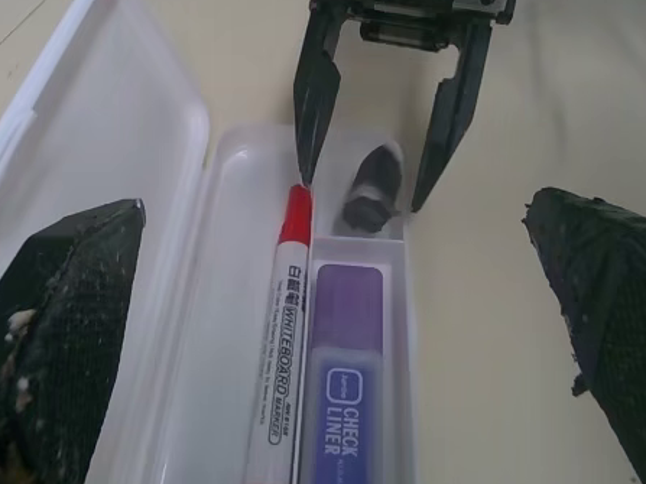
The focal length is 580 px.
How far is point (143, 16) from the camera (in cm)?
22.8
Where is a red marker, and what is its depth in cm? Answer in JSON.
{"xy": [269, 467], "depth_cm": 17.1}
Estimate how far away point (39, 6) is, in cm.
39.7
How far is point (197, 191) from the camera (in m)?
0.26
